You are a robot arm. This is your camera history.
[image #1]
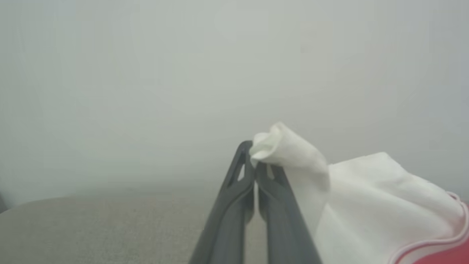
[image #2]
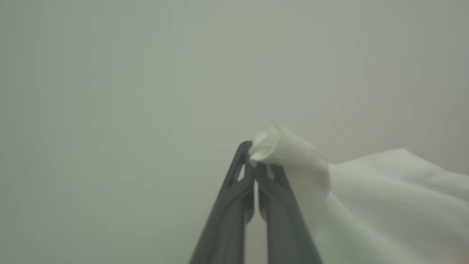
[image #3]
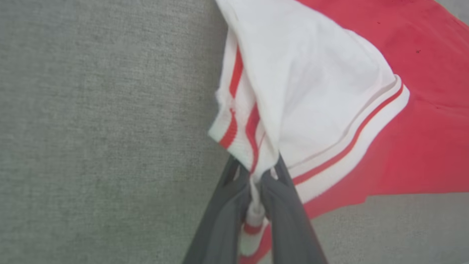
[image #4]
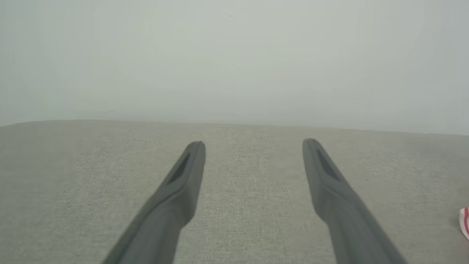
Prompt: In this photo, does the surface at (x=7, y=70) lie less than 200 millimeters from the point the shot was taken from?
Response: Nope.

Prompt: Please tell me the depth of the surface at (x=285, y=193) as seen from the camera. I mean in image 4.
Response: ~283 millimeters.

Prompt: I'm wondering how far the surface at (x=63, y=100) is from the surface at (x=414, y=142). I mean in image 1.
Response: ~782 millimeters.

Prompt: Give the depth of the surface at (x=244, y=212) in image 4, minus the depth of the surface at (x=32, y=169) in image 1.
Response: -339 millimeters.

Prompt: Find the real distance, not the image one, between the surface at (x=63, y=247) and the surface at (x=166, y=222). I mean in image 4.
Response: ~210 millimeters.

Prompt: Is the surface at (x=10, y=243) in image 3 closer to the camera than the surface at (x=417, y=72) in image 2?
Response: Yep.

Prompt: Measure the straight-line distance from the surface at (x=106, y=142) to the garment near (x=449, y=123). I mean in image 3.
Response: ~302 millimeters.

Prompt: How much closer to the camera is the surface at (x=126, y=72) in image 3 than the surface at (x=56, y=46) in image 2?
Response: 143 millimeters.

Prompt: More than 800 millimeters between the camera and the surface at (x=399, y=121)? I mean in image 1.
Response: Nope.

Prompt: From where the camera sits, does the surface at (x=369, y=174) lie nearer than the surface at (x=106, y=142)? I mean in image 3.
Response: Nope.

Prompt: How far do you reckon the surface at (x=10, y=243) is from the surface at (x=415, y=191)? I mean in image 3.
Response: ~294 millimeters.

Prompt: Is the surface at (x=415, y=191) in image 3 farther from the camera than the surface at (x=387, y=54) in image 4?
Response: Nope.

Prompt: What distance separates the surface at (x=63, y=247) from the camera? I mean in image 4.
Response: ~226 millimeters.

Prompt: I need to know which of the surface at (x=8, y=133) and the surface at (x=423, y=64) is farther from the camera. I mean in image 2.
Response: The surface at (x=8, y=133).

